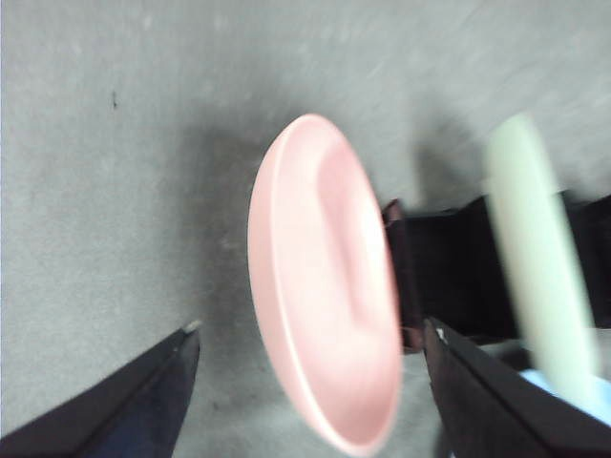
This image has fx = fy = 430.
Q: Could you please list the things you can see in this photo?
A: I can see a pink plate-like dish, a pale green dish-like object, a black object beside them, a bit of light blue at the lower right, and two dark gripper fingers on a grey surface.
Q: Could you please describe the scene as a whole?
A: The camera looks down at a grey, slightly marked surface, with a smooth pink dish tilted near the middle. To its right are a black object and a pale green dish-like piece, with something light blue in the lower right corner. Two dark, blurry gripper fingers reach in from the bottom edge.
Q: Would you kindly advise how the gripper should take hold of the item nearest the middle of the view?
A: Please close the fingers gently on either side of its rim and lift it slowly, so that it does not slip or knock into its neighbours.
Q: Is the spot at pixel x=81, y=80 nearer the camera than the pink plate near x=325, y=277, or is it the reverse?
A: The pink plate near x=325, y=277
